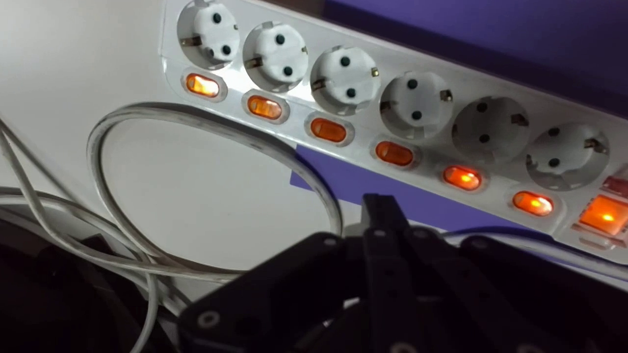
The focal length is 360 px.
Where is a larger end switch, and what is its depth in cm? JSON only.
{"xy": [606, 215], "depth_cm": 20.2}
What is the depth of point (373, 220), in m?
0.143
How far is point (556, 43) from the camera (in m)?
0.207
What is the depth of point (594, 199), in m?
0.199
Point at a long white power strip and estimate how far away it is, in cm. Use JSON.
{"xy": [343, 86], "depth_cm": 22.0}
